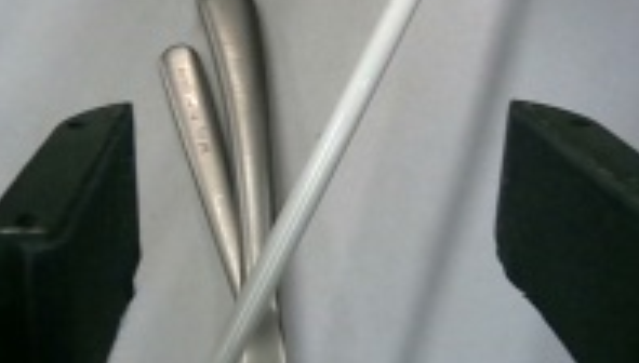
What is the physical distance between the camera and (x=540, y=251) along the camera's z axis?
0.314ft

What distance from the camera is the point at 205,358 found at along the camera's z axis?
0.200 meters

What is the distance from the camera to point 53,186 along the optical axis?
76 millimetres

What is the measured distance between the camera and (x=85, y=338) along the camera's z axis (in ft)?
0.250

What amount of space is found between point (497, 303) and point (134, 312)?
0.102 meters

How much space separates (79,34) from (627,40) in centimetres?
17.4

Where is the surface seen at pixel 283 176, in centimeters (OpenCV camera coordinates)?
(-1.1, -0.2, 21.2)

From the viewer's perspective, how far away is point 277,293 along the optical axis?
199mm

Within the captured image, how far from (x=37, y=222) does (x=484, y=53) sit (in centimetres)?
17.6

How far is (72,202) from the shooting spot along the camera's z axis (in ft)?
0.241

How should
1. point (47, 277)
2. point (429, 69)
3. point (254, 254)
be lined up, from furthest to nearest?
point (429, 69) > point (254, 254) > point (47, 277)

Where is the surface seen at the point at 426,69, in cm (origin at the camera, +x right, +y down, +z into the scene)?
(3.3, -3.5, 21.9)

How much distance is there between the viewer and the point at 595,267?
3.32 inches

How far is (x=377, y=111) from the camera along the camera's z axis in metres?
0.216

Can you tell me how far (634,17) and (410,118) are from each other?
0.255 ft

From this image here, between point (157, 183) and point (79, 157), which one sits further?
point (157, 183)

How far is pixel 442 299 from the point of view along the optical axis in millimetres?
203

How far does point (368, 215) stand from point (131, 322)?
0.244 feet

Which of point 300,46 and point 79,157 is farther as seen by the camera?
point 300,46

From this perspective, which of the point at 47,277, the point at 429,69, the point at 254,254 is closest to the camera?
the point at 47,277

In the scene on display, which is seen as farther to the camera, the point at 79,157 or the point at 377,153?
the point at 377,153

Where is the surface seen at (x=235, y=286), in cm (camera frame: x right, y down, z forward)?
(-2.4, 2.9, 20.1)

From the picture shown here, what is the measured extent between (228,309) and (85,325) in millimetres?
128
